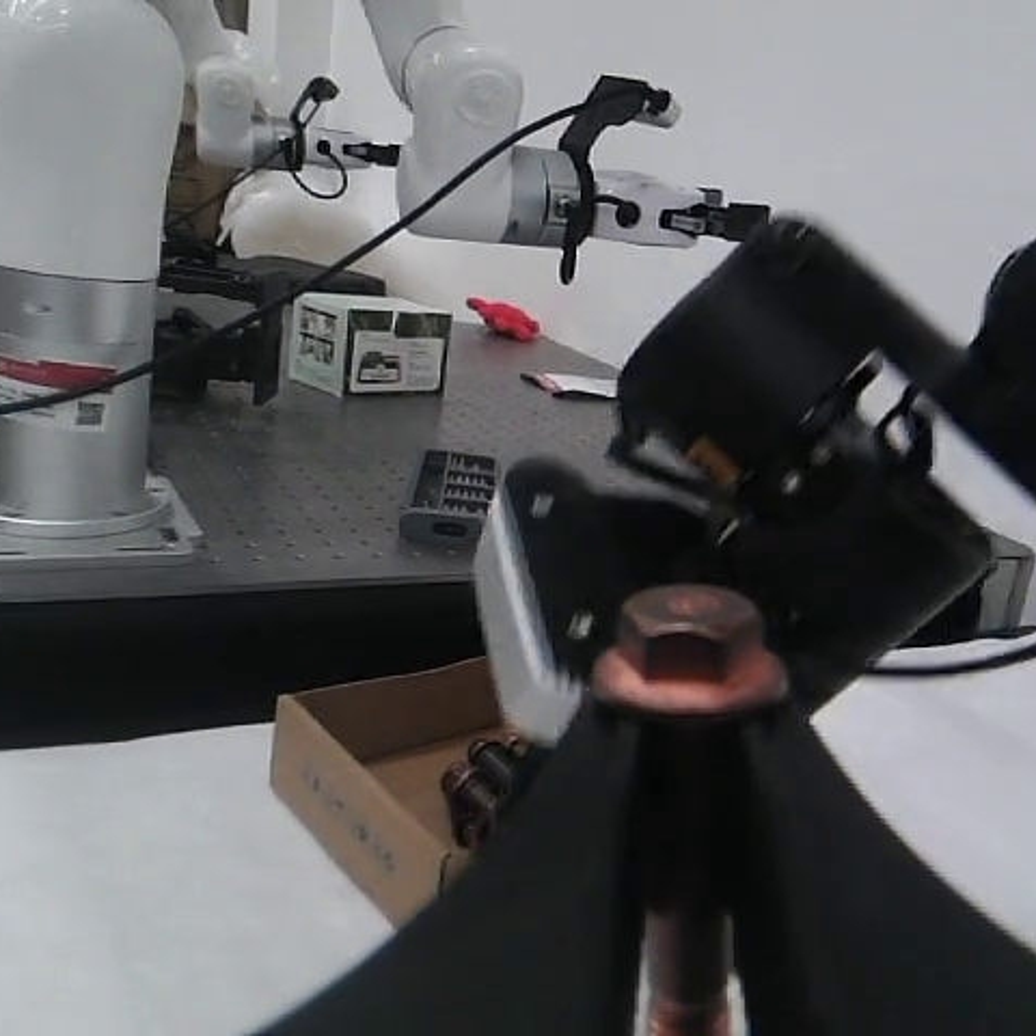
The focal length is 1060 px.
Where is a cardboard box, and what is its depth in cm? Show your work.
Position in the image: (352, 344)
Endpoints: (365, 393), (371, 298)
Span in pixels = √((371 − 365)² + (393 − 298)²) = 95 px
Real span ≈ 9.9 cm
Distance from the camera = focal length × real span ÷ span in pixels = 1060 × 9.9 ÷ 95 = 110.5 cm
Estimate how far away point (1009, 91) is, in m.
1.017
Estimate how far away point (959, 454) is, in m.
1.077
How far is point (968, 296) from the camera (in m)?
1.064
